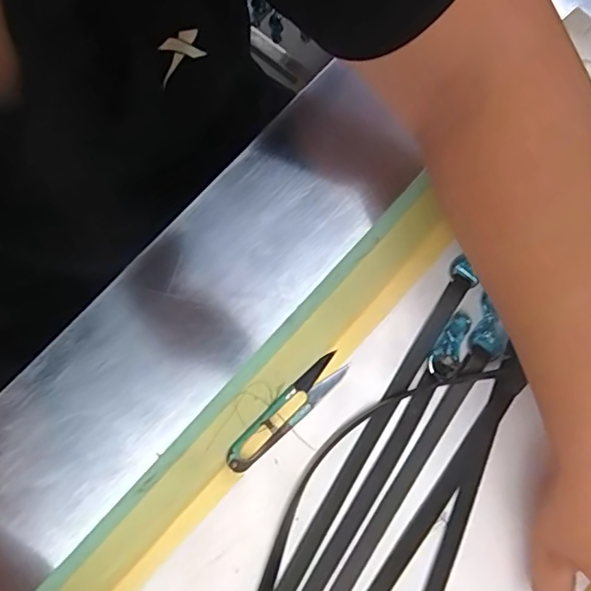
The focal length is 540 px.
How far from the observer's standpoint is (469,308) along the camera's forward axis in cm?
39.4

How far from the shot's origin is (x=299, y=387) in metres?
0.38

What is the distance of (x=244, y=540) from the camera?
36.8cm

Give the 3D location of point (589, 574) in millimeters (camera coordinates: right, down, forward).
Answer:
(174, 165, 317)

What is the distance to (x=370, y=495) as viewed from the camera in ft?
1.23

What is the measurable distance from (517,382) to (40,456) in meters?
0.34

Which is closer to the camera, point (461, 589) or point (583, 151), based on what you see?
point (583, 151)

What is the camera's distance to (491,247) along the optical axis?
313 millimetres

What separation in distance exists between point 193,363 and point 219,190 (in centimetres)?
13.0

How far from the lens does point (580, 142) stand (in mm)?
290

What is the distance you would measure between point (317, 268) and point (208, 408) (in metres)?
0.13

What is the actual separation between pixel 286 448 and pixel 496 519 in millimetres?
150

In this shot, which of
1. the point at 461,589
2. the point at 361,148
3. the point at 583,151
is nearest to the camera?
the point at 583,151

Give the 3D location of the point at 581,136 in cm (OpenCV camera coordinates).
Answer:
(15.4, -8.6, 29.0)

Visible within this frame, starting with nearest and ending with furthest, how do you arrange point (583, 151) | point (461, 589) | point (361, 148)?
point (583, 151), point (461, 589), point (361, 148)

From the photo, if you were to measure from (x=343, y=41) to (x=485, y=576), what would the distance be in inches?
13.82

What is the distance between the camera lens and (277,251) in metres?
0.40

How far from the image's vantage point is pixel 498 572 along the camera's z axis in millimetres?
355

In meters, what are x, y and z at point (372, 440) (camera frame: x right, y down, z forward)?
(0.054, 0.102, 0.379)

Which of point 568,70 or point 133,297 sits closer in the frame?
point 568,70

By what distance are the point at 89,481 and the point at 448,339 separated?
0.27m

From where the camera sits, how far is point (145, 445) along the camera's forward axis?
375 millimetres

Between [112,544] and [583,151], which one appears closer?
[583,151]
